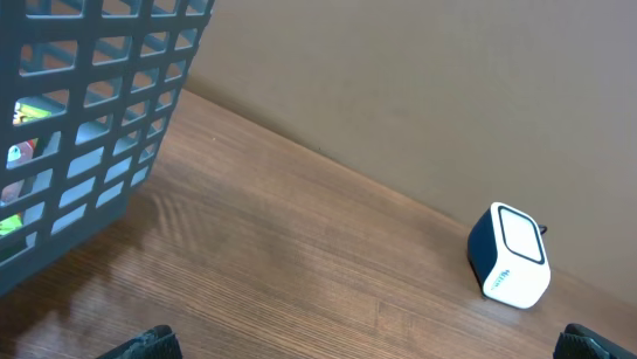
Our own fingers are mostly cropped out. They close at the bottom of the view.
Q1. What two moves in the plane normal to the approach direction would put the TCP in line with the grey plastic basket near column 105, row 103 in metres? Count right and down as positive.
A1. -0.140, -0.036

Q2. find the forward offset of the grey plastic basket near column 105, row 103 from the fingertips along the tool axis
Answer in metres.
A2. 0.134

